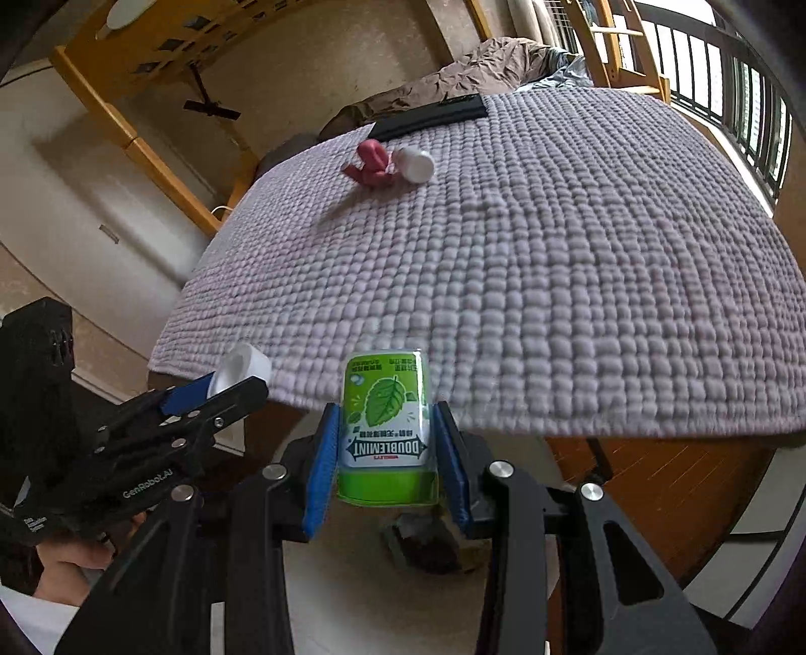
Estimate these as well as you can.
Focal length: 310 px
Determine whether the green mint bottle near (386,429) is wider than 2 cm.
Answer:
Yes
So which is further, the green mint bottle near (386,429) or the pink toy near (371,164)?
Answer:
pink toy
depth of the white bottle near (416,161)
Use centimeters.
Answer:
24.2
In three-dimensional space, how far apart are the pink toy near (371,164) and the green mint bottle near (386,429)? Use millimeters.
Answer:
250
